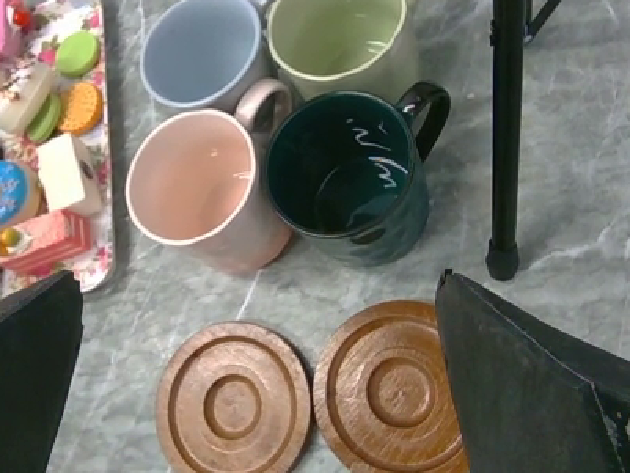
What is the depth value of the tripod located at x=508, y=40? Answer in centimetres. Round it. About 27 cm.
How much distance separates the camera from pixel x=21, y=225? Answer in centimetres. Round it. 46 cm or so.
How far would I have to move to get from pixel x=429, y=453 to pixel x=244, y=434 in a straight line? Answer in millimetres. Straight line: 117 mm.
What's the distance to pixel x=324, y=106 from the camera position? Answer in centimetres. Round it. It's roughly 36 cm from the lens.
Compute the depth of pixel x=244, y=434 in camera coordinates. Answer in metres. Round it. It's 0.40 m away.
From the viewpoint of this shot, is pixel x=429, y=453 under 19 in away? yes
